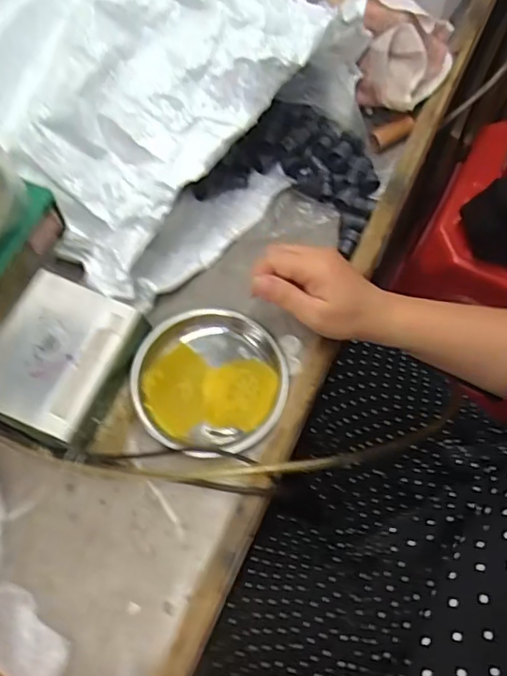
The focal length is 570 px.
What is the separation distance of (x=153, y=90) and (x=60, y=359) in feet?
0.747

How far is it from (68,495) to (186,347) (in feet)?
0.519

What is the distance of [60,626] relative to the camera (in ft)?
1.429

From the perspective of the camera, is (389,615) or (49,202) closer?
(49,202)

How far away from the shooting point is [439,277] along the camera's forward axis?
2.592 ft

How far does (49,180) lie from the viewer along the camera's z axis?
0.498 m

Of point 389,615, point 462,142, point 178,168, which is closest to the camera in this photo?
point 389,615

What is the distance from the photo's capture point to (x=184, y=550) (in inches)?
17.87

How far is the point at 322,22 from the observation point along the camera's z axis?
459 millimetres

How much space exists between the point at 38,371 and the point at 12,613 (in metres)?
0.183

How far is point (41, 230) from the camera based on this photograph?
0.336m

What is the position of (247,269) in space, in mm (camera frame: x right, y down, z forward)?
(-2, -64, 566)

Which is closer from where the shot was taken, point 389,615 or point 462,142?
point 389,615

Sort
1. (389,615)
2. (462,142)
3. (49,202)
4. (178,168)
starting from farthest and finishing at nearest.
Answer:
(462,142) > (178,168) > (389,615) > (49,202)

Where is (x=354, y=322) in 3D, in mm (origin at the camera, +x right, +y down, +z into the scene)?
(84, -9, 451)

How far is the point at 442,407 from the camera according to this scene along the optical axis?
558 mm

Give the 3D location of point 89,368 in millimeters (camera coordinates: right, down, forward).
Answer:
(-129, 28, 465)

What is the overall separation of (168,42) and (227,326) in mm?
235

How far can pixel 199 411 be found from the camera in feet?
1.618

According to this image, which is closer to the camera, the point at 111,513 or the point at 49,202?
the point at 49,202

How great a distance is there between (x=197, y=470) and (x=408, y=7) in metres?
0.481

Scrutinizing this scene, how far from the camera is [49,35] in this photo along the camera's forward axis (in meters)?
0.544

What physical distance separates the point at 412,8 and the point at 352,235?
231 millimetres
